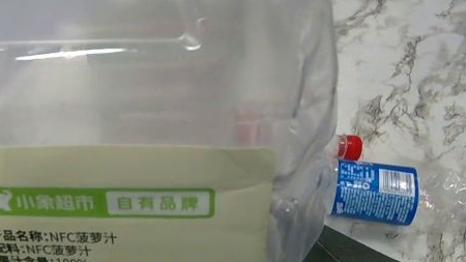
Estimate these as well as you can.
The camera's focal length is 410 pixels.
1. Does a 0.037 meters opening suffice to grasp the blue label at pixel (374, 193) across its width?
No
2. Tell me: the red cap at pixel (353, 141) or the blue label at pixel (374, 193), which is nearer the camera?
The blue label
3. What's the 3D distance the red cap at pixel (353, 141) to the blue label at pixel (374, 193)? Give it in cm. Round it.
9 centimeters
